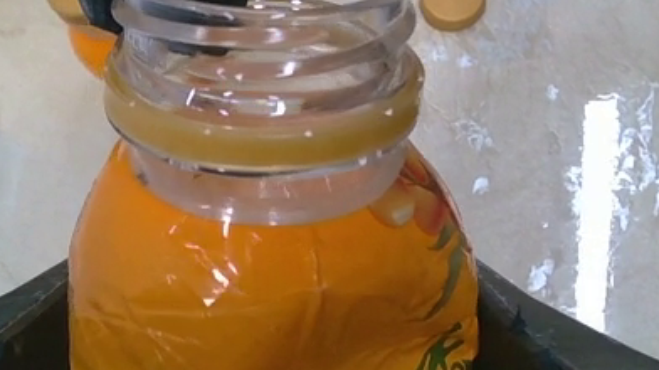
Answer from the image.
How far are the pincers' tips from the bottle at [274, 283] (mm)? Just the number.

72

